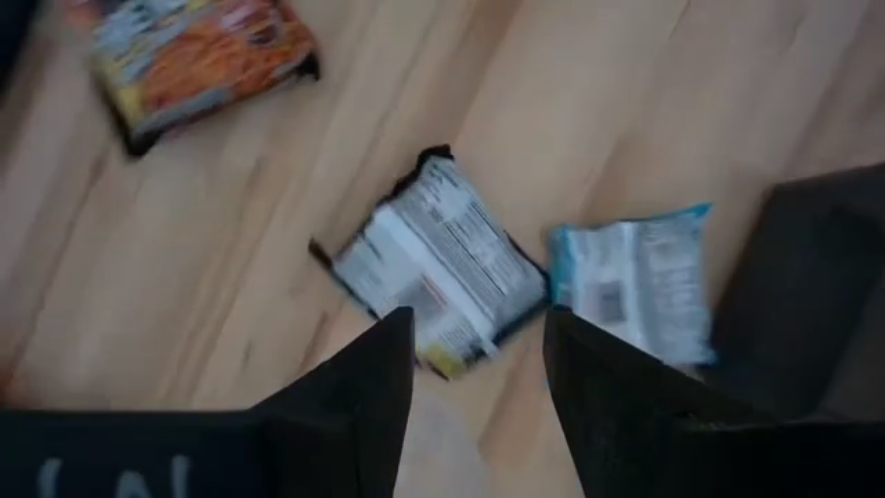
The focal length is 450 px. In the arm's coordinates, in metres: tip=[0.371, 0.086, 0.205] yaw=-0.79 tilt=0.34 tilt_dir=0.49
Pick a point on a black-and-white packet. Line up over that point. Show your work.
Black-and-white packet: at (436, 267)
Going straight down, the gripper lands at: (435, 278)
Gap right in the picture ~ 0.000 m
Gap up in the picture ~ 0.007 m
Picture right, in the arm's axes = (cos(yaw), sin(yaw)) = (cos(-0.79), sin(-0.79)) = (0.704, -0.710)
Picture up, in the arm's axes = (-sin(yaw), cos(yaw)) = (0.710, 0.704)
Move = gap right * picture right + gap up * picture up = 0.000 * (0.704, -0.710) + 0.007 * (0.710, 0.704) = (0.005, 0.005) m
Goal = tip + move = (0.371, 0.086) + (0.005, 0.005) = (0.376, 0.091) m
Distance to move = sqrt(0.005**2 + 0.005**2) = 0.007 m
Lined up to begin with (within 0.02 m)? 0.007 < 0.02, so yes
